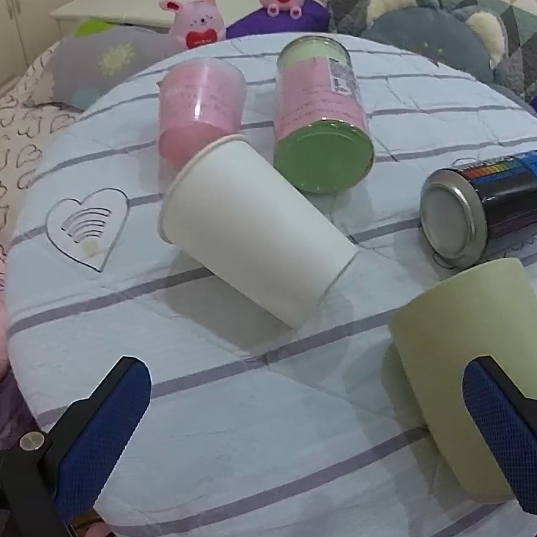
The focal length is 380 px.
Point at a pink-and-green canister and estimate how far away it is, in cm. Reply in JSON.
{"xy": [321, 115], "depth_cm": 21.8}
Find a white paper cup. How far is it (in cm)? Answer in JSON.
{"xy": [250, 239], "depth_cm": 17.1}
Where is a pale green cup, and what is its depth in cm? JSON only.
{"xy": [474, 316], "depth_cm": 14.5}
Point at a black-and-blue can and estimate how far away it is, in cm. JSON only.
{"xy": [496, 204], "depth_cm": 20.2}
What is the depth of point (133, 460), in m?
0.149
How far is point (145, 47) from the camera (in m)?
0.890
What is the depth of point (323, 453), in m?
0.164
